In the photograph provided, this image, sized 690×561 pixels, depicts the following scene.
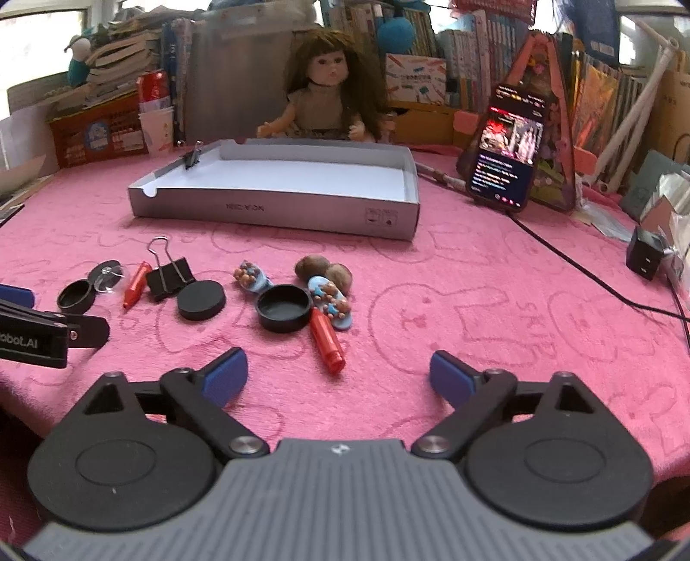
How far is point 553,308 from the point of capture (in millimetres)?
205

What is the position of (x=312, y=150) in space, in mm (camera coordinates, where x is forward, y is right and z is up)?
(459, -42, 186)

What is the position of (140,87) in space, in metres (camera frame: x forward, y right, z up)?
(0.459, -0.391, 0.365)

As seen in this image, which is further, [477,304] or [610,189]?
[610,189]

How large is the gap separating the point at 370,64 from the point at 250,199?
376 millimetres

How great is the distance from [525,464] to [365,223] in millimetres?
240

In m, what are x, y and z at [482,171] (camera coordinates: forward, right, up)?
(0.350, 0.172, 0.125)

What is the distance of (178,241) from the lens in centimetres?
26.1

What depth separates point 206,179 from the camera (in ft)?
1.29

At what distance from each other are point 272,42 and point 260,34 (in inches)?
1.30

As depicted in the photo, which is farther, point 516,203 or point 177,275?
point 516,203

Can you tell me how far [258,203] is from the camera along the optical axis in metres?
0.27

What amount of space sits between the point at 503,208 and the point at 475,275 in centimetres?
16.1

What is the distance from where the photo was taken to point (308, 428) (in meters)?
0.13

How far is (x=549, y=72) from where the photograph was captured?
0.964 feet

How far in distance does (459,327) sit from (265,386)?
121mm

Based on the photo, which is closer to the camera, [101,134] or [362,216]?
[362,216]

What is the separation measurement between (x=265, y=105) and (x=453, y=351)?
1.918ft

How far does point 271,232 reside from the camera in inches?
11.04

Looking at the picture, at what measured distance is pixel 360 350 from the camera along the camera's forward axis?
174 millimetres

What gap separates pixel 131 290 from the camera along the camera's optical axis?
191 millimetres

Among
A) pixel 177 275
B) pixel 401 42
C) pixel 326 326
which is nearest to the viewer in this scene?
pixel 326 326

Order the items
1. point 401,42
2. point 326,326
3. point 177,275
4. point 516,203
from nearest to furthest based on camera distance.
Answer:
point 326,326 < point 177,275 < point 516,203 < point 401,42
